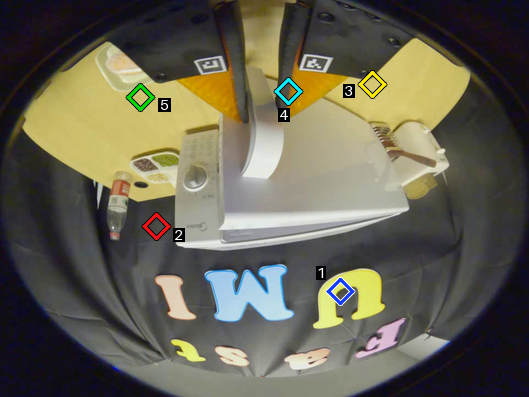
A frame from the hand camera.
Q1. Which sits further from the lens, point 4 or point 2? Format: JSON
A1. {"answer": "point 2"}

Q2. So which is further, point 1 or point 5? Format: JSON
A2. {"answer": "point 1"}

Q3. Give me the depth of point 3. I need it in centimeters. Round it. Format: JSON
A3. {"answer_cm": 24}

